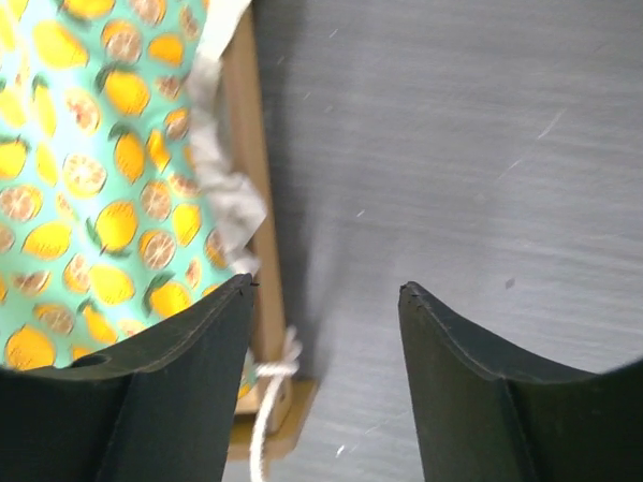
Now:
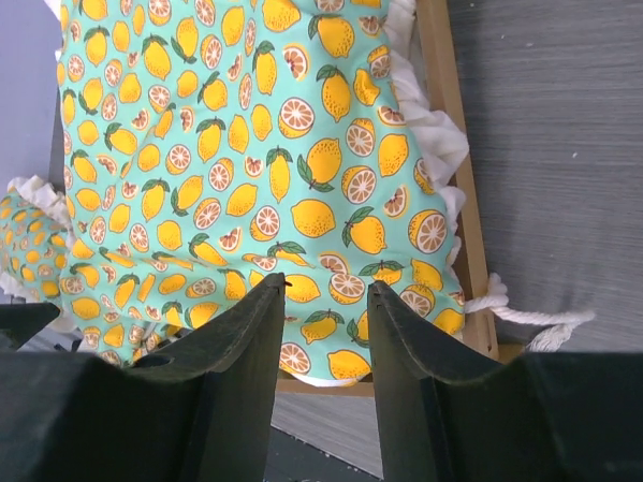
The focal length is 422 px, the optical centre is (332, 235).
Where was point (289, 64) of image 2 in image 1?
[69, 116]
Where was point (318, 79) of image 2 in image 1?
[105, 138]
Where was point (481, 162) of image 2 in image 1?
[284, 212]
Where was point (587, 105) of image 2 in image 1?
[372, 171]
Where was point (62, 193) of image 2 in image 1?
out of view
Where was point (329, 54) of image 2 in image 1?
[120, 110]
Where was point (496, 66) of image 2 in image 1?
[300, 122]
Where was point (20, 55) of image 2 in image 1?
out of view
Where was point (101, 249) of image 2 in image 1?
out of view
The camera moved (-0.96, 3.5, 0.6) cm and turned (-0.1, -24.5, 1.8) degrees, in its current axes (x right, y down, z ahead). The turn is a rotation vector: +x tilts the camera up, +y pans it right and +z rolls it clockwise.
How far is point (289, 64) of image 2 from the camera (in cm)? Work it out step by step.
In image 1: (69, 116)
Lens distortion: small
Corrected for the turn = (69, 116) rotated by (0.1, 24.5, -1.8) degrees = (274, 137)
Shift in y = 137 - 64 = 73 px
Pixels from centre = 137 - 235 = -98 px
Depth = (focal length × move down - pixels from centre × move ahead) / shift = (422 × 3.5 - (-98) × 0.6) / 73 = (1477 - (-58.8)) / 73 = 1535.8 / 73 = 21.0 cm
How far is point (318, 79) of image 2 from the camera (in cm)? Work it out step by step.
In image 1: (105, 138)
Lens distortion: small
Corrected for the turn = (105, 138) rotated by (0.1, 24.5, -1.8) degrees = (302, 152)
Shift in y = 152 - 79 = 73 px
Pixels from centre = 152 - 235 = -83 px
Depth = (focal length × move down - pixels from centre × move ahead) / shift = (422 × 3.5 - (-83) × 0.6) / 73 = (1477 - (-49.8)) / 73 = 1526.8 / 73 = 20.9 cm
